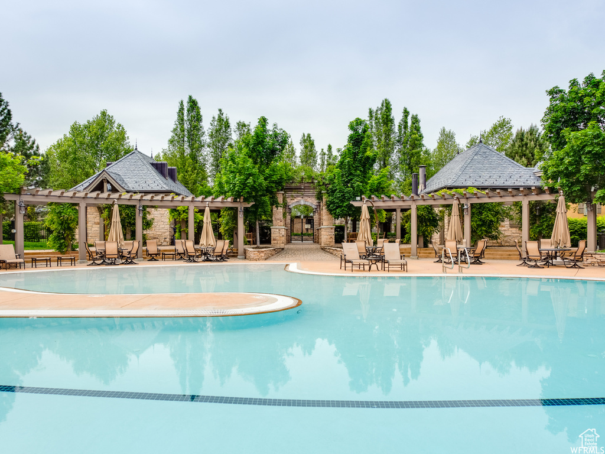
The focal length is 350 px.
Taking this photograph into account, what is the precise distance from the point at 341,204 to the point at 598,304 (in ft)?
46.7

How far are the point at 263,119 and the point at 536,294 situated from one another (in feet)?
52.9

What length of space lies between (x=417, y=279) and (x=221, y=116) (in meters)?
32.7

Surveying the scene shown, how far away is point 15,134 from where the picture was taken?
109 ft

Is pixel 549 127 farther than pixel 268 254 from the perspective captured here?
No

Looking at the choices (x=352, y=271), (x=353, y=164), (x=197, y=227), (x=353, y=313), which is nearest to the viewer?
(x=353, y=313)

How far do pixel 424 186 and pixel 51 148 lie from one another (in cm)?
3511

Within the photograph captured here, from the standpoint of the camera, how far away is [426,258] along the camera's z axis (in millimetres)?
17734

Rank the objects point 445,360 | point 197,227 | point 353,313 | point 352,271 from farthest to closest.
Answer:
point 197,227, point 352,271, point 353,313, point 445,360

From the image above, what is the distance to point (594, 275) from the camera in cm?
1098

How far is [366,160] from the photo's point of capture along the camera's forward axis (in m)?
21.0

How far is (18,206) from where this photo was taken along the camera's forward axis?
1424 cm

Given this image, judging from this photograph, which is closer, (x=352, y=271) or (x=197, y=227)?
(x=352, y=271)

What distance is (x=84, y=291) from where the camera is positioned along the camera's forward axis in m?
8.49

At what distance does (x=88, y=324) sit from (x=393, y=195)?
14.1 metres

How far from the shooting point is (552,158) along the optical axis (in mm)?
14047

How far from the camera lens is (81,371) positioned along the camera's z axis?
13.0ft

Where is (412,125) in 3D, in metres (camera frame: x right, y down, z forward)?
(9.86, -9.12, 31.70)

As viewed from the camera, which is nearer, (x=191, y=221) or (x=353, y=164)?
(x=191, y=221)

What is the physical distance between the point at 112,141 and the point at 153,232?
13.2 m

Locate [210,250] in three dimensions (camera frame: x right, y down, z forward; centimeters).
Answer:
(-441, 114, 1680)

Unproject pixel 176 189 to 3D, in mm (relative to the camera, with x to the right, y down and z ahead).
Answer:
(-9651, -2884, 27078)

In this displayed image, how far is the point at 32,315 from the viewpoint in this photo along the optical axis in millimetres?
5875
